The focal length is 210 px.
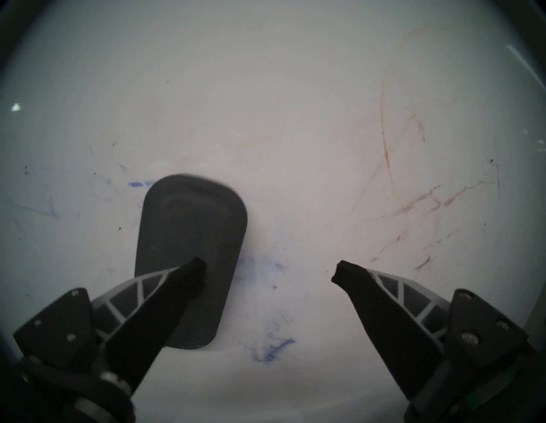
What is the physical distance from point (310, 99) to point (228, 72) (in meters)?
0.052

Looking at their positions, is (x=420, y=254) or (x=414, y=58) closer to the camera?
(x=414, y=58)

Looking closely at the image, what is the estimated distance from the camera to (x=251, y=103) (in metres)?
0.120

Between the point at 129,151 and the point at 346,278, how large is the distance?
143 mm

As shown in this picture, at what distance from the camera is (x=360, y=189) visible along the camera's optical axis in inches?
5.77

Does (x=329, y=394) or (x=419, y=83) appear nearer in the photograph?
(x=419, y=83)

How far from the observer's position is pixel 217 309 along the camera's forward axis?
133 mm

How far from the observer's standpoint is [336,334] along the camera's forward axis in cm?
18.7

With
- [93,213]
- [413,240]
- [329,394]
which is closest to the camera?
[93,213]

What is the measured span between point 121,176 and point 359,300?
5.92 inches

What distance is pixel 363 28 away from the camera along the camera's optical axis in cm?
11.5

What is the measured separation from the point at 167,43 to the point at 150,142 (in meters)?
0.060

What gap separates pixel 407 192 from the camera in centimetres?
15.3

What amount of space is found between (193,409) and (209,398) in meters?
0.035

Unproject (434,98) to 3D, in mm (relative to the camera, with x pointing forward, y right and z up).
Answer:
(134, 125, 85)

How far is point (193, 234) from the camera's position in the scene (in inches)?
4.45

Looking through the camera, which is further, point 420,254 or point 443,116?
point 420,254

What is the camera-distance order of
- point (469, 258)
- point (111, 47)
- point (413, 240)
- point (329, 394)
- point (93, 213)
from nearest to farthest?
point (111, 47), point (93, 213), point (413, 240), point (469, 258), point (329, 394)

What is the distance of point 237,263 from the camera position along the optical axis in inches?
5.85

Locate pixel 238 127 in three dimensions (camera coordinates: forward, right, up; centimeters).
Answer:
(12.3, -2.0, 5.0)

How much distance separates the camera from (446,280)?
193mm

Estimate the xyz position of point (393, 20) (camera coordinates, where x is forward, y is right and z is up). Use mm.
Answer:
(114, 86, 134)

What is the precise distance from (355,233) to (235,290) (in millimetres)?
101
